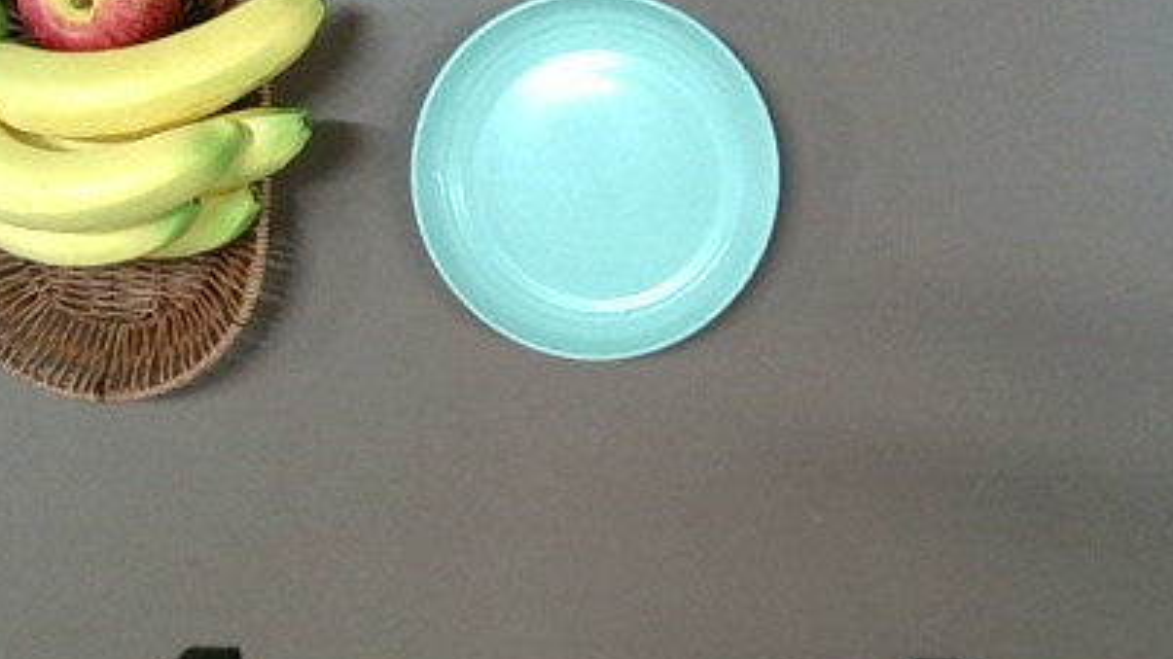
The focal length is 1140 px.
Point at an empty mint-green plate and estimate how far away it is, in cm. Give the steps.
Location: (596, 176)
Edge pixels: (409, 174), (780, 174)
Apparent span = 780 - 409 = 371 px
Actual span ~ 20.0 cm
Distance from the camera = focal length * actual span / apparent span = 1140 * 20.0 / 371 = 61.5 cm
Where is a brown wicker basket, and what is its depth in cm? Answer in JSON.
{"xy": [100, 325], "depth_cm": 65.6}
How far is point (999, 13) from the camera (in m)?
0.603
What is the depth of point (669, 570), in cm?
67.1
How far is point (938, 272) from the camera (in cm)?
62.9
